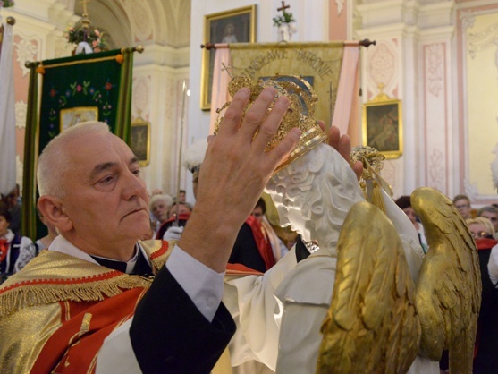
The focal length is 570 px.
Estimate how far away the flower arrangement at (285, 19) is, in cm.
648.4
